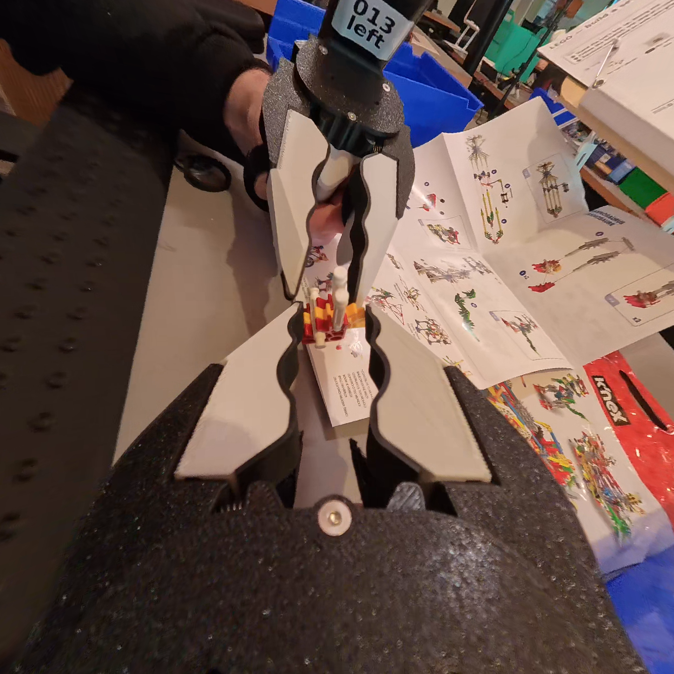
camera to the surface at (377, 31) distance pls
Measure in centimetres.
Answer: 16.0 centimetres.
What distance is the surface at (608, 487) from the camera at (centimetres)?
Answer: 24.1 centimetres.
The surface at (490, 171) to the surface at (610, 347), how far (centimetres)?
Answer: 28.5 centimetres.
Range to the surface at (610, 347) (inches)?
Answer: 11.1 inches.
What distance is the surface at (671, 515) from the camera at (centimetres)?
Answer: 24.8 centimetres.
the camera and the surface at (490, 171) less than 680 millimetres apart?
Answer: Yes.
